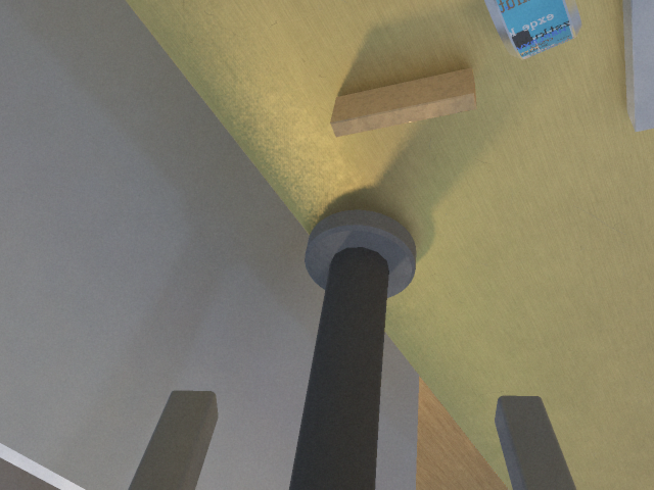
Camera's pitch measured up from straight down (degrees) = 46
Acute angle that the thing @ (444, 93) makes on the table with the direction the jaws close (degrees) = 18
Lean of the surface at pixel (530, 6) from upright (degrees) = 84
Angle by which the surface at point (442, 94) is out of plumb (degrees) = 1
